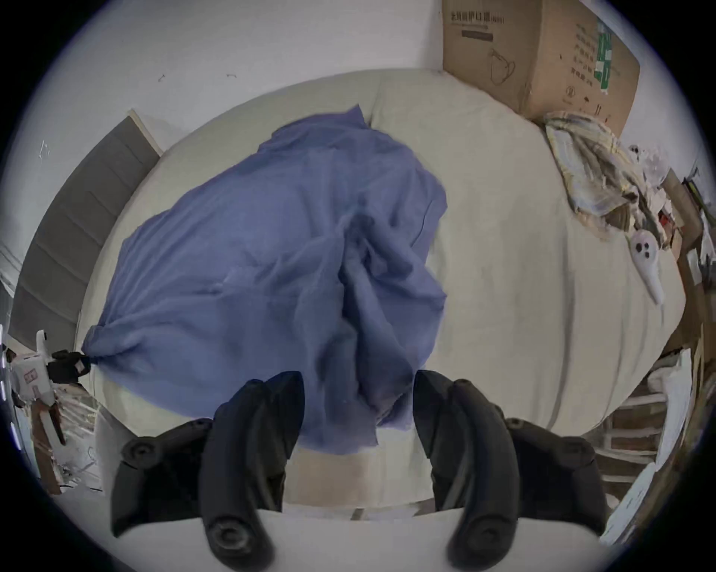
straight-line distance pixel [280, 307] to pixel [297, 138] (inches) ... 13.3
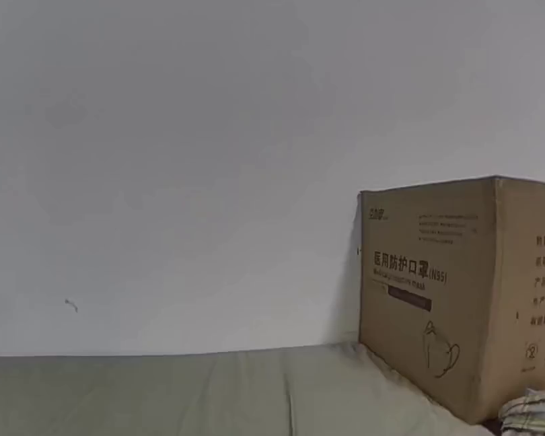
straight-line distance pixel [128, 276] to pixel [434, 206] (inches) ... 33.7
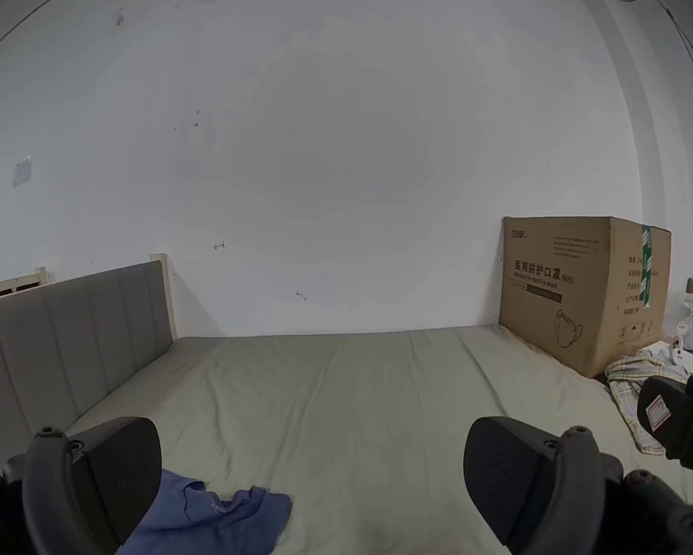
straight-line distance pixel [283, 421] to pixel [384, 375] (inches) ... 13.5
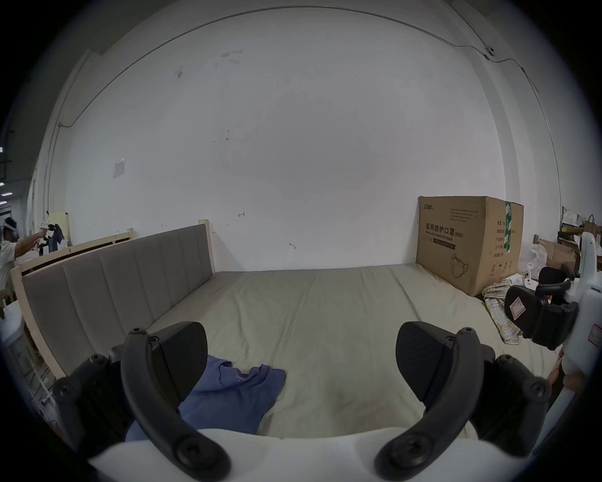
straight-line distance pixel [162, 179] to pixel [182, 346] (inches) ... 60.8
